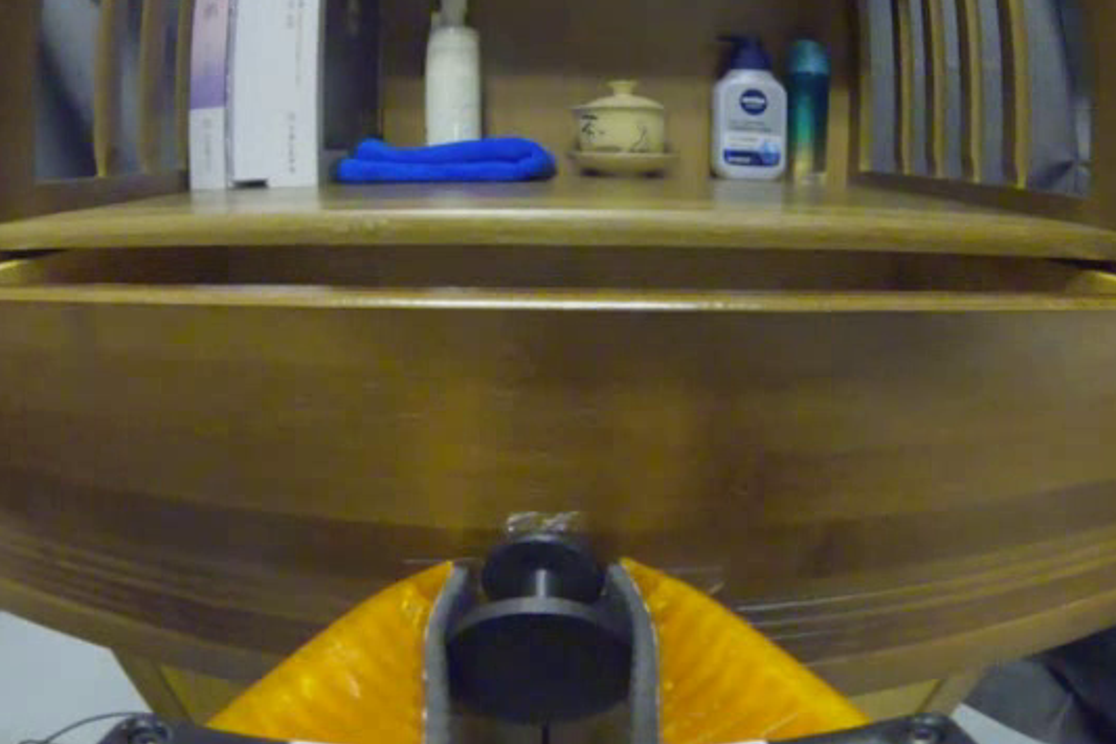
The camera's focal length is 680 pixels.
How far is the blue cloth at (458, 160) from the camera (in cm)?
43.9
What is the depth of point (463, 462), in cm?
13.9
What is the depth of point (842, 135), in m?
0.529
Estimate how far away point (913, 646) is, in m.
0.150
